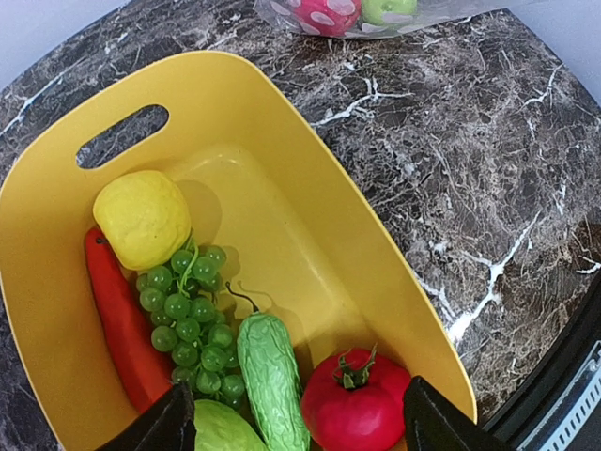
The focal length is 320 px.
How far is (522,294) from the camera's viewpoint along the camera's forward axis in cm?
26.0

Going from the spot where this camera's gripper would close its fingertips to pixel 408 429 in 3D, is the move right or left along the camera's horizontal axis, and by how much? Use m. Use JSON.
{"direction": "right", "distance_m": 0.035}

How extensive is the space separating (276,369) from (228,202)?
14.5 centimetres

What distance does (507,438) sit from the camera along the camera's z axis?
0.220 m

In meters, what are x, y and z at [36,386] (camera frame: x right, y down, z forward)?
(-0.145, 0.090, 0.126)

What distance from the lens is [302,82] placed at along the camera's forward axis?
1.048ft

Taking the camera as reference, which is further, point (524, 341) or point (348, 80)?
point (348, 80)

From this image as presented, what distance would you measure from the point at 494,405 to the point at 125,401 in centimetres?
32.0

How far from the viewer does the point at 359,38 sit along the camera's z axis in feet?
1.089

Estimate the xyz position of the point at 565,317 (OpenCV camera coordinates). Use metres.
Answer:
(0.298, 0.098, 0.253)

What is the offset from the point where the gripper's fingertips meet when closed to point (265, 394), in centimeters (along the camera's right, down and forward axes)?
(-2.1, 5.9, 10.6)

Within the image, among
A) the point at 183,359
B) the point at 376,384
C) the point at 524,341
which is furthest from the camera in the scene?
the point at 524,341

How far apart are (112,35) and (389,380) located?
19.94 inches

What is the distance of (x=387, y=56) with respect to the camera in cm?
33.5

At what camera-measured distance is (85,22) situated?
0.369 m

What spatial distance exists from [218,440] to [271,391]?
5.2cm

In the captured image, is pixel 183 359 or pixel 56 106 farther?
pixel 56 106

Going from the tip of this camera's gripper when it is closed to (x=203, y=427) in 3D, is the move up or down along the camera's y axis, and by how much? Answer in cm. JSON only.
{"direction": "down", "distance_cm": 6.6}

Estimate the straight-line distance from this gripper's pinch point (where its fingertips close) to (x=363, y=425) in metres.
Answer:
0.096

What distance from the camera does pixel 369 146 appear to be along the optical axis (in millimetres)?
299

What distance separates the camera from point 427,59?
0.337m

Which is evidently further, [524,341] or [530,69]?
[530,69]

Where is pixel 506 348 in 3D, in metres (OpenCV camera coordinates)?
(0.205, 0.116, 0.246)

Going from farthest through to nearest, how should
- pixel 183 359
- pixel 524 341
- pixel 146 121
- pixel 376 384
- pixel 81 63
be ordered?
1. pixel 81 63
2. pixel 146 121
3. pixel 524 341
4. pixel 183 359
5. pixel 376 384

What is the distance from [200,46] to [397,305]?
0.351m

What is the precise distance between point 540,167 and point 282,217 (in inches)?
12.28

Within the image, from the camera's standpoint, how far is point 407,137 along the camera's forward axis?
0.995 ft
